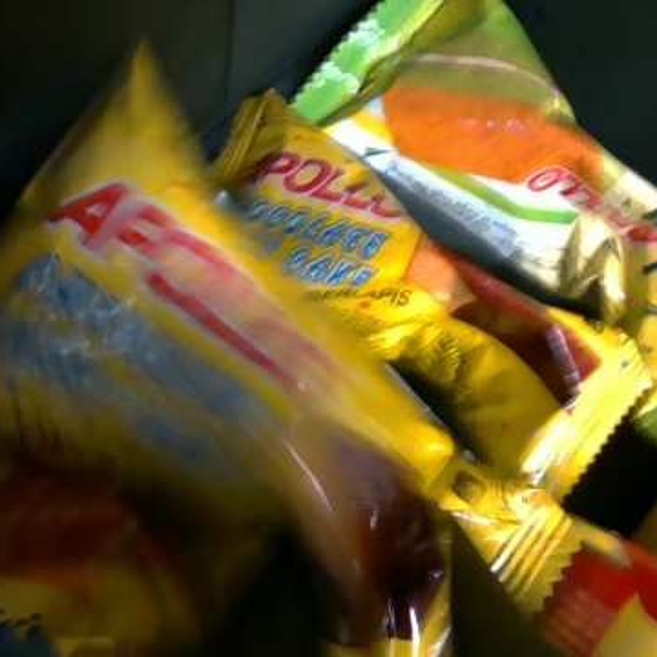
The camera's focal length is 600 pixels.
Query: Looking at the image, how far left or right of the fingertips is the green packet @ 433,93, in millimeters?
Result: 14 mm right
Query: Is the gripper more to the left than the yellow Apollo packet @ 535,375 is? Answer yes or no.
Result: Yes
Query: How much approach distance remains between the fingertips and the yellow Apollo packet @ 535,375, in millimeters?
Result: ~26 mm
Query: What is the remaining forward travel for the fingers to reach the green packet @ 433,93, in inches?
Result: ~2.6 in
